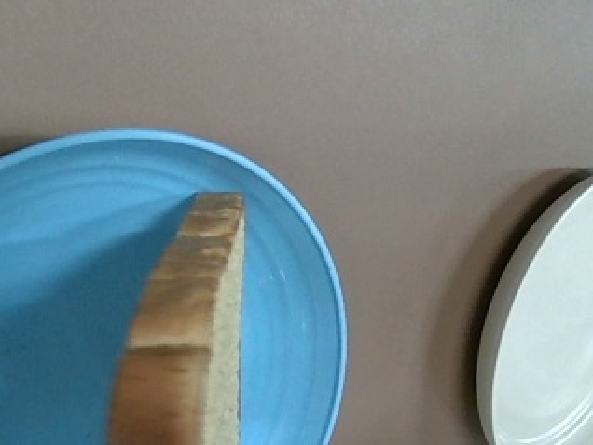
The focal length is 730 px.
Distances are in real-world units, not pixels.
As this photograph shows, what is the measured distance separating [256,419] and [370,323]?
0.079 meters

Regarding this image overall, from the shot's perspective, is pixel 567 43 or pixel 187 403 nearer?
pixel 187 403

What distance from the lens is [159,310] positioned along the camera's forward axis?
139 millimetres

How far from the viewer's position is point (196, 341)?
128mm

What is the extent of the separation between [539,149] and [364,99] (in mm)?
136

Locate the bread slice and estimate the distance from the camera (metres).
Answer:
(179, 378), 0.121 metres

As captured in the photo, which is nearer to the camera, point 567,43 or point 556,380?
point 567,43

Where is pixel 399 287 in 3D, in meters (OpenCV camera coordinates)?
(0.049, 0.032, 0.353)

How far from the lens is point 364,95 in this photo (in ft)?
1.013

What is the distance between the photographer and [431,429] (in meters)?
0.397

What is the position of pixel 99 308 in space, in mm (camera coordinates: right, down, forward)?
(-69, 30, 247)

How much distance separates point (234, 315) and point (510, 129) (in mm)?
228

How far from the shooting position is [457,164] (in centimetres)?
35.9

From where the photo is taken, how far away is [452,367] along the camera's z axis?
0.396 metres

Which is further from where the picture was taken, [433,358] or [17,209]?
[433,358]

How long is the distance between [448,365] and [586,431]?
0.155 meters

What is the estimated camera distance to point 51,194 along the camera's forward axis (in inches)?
8.77

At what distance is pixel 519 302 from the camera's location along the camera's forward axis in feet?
1.354
